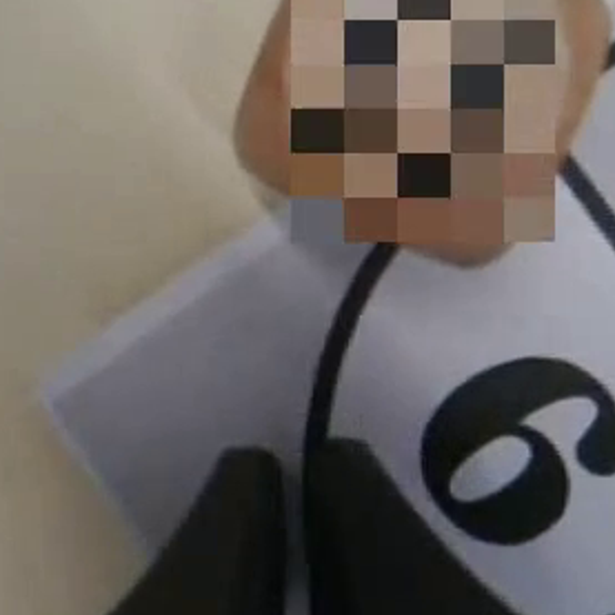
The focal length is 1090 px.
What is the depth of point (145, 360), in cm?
13.1
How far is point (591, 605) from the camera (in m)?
0.13
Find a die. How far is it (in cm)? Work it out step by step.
Pixel: (427, 65)
Opposite edges: (266, 32), (578, 128)
Span in the image = sqrt((578 - 266)^2 + (128 - 32)^2) = 326 px
Physical span: about 2.9 cm
Depth = focal length * physical span / span in the image = 1090 * 2.9 / 326 = 9.7 cm
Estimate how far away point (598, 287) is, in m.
0.13
